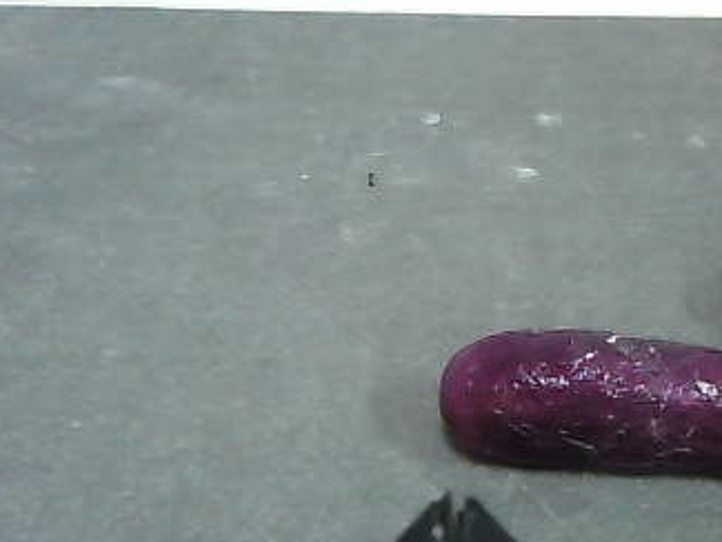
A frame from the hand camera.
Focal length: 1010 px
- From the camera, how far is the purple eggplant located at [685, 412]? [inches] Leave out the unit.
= 11.3
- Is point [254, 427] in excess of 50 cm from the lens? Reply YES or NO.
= NO.
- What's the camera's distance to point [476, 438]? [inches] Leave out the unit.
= 11.9
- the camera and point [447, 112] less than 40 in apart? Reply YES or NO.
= YES.
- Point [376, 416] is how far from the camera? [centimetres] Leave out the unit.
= 33.4
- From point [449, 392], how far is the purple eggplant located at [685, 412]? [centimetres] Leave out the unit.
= 7.0
